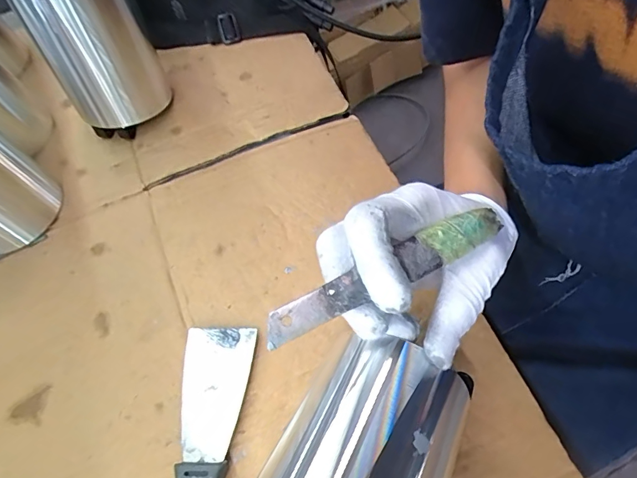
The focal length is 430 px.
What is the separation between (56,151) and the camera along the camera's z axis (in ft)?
1.53

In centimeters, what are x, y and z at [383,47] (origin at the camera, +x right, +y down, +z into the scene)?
(23.8, -65.3, 156.3)

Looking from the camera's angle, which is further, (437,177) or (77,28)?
(437,177)

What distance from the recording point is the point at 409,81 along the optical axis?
1.60 m

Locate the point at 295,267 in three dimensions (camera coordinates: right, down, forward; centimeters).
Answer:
(-1.6, 2.4, 34.8)

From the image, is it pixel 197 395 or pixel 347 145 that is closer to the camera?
pixel 197 395

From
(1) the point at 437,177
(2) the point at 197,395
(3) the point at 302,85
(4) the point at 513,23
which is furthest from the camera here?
(1) the point at 437,177

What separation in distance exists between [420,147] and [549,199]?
1.29 m

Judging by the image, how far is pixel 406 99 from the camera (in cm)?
155.1

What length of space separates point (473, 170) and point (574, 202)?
0.11 meters

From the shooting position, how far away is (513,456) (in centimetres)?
25.0

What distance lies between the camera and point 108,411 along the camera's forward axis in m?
0.31

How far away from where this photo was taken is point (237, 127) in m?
0.44

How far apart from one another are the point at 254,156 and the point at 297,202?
7.1cm

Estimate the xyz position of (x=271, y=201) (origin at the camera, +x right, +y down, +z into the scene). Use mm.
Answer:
(-37, -30, 387)

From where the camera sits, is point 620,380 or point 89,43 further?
point 89,43

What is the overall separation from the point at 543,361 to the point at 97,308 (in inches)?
14.69

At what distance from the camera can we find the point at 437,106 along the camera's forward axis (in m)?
1.48

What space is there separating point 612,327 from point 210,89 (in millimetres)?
444

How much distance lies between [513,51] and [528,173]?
0.241 ft

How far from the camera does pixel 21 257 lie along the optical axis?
1.311ft

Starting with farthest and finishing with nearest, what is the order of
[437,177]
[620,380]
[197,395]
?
[437,177]
[620,380]
[197,395]

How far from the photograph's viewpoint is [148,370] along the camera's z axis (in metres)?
0.33
